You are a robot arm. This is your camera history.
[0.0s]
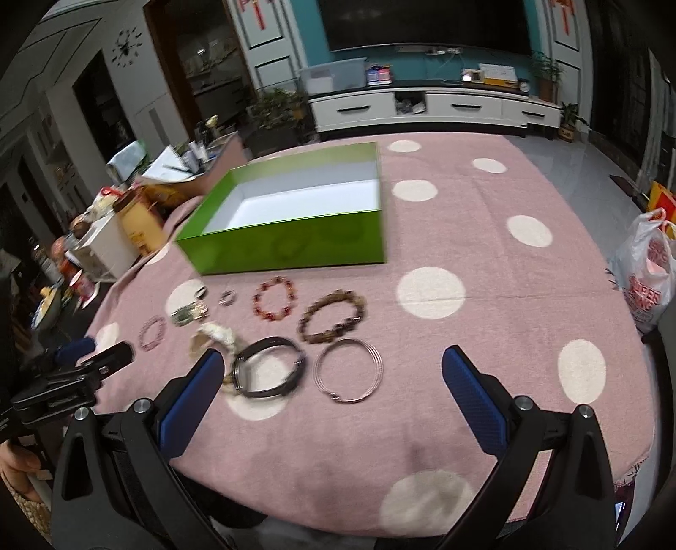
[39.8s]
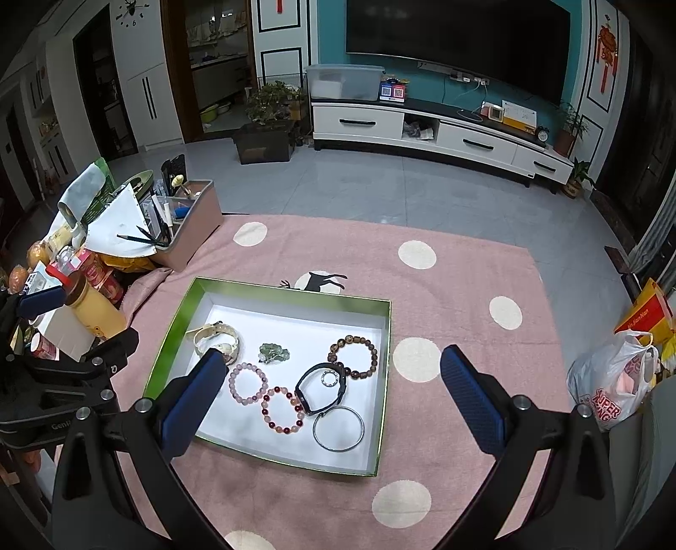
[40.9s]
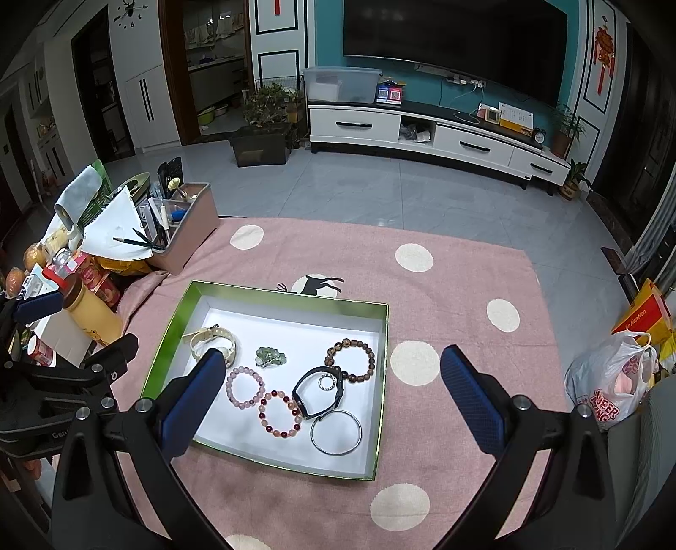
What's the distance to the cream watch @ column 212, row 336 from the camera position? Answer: 341 millimeters.
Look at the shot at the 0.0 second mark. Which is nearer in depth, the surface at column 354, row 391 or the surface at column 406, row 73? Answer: The surface at column 354, row 391 is nearer the lens.
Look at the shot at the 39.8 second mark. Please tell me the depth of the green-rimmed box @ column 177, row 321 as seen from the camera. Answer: 302 millimeters or so.
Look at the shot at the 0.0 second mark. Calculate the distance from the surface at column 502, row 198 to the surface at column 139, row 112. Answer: Somewhere around 3354 millimeters.
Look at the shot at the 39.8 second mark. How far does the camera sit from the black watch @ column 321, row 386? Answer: Approximately 314 millimeters.
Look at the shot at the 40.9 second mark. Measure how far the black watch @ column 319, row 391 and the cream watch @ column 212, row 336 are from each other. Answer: Close to 173 millimeters.
